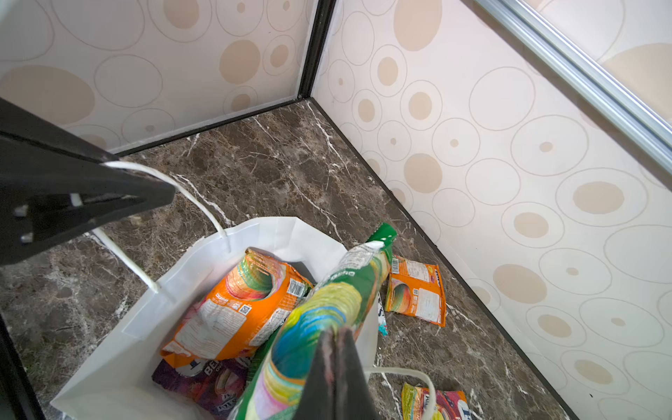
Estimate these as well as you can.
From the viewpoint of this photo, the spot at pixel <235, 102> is 0.640 m away.
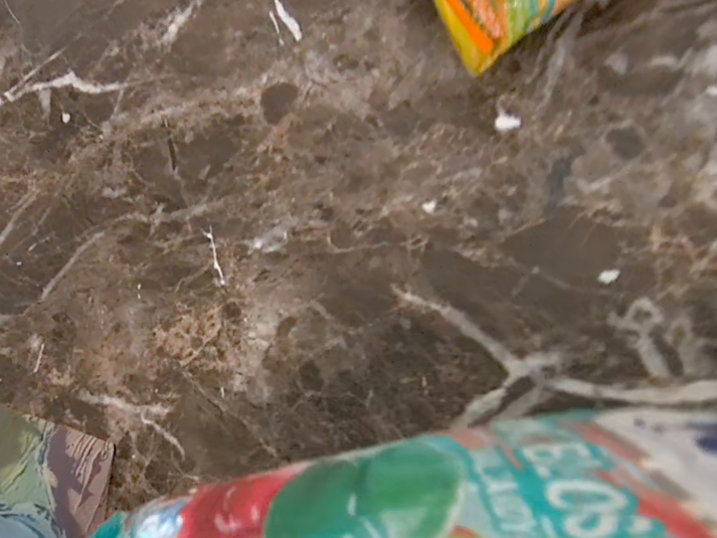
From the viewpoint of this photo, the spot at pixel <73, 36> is 0.346 m away.
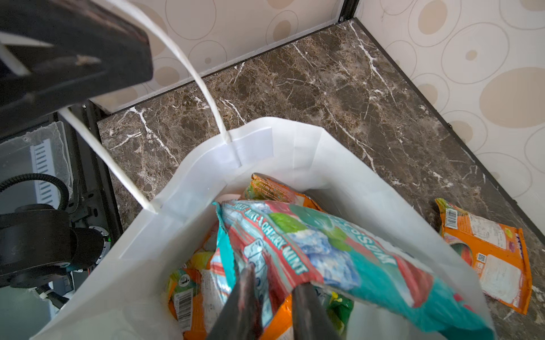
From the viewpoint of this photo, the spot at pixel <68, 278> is 0.325 m away.
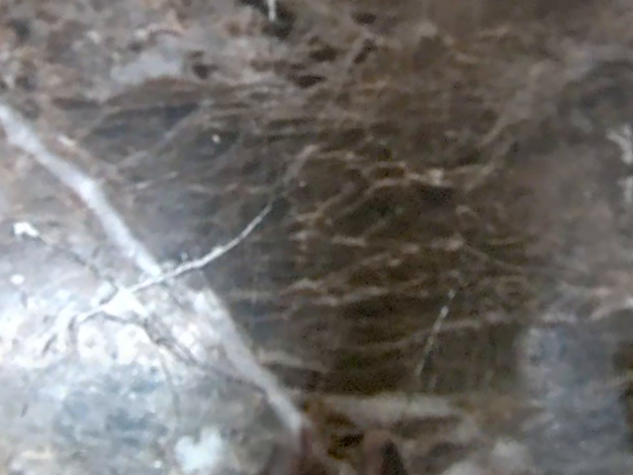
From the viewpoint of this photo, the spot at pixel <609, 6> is 0.079 m away.
